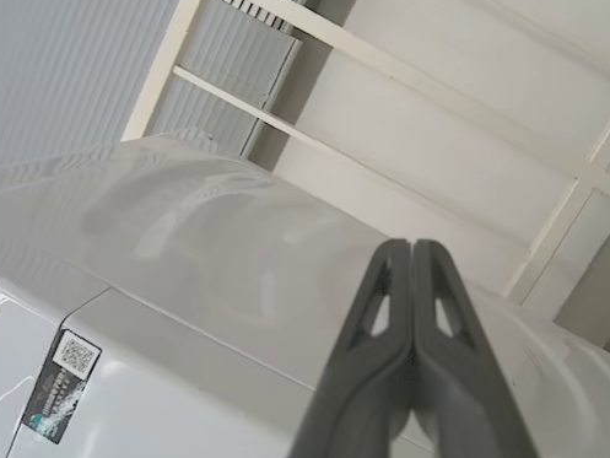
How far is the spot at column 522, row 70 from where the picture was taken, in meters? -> 1.035 m
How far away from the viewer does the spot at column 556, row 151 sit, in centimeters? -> 103.1 cm
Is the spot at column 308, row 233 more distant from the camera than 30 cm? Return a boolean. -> True
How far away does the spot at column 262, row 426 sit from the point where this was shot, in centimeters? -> 31.7 cm
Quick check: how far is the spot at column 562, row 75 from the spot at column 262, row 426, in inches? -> 36.6 in
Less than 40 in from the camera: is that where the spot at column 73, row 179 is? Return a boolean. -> True
